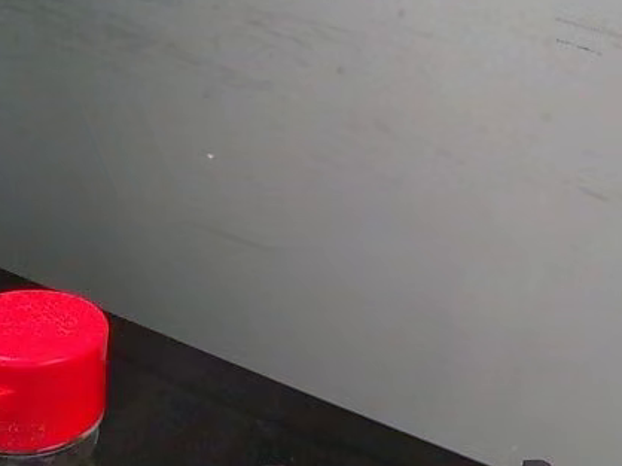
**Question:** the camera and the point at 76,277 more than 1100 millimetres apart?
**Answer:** No.

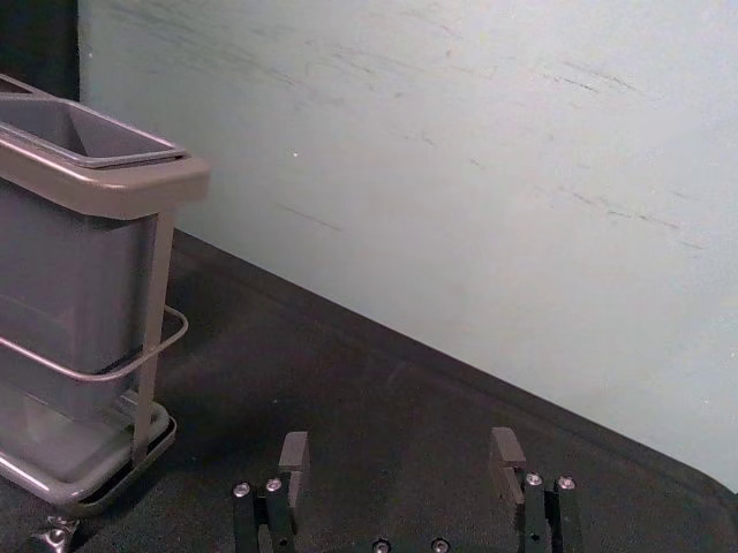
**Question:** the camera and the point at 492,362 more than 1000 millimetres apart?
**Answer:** No.

